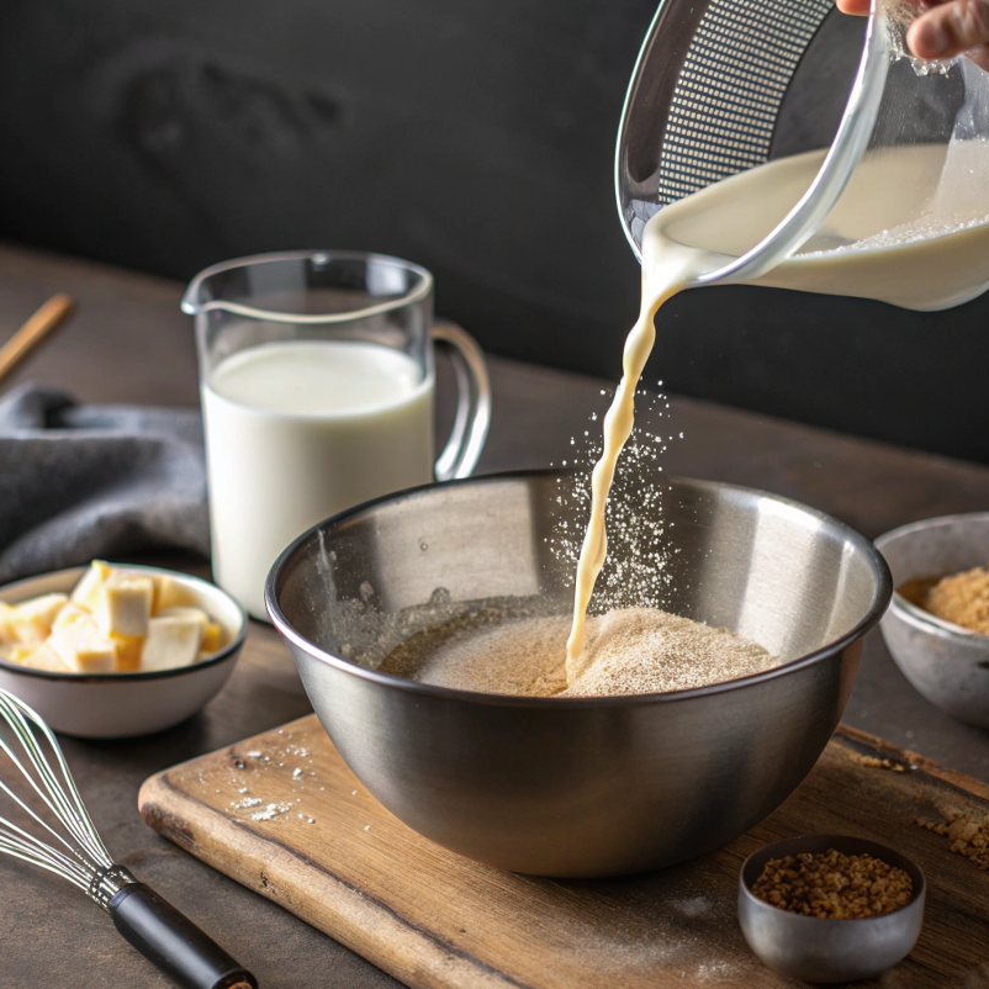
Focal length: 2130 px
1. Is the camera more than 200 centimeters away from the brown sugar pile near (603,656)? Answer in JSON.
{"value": false}
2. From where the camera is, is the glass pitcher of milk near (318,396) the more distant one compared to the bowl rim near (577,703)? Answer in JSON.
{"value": true}
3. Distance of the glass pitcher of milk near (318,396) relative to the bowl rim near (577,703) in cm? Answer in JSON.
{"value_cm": 33.4}
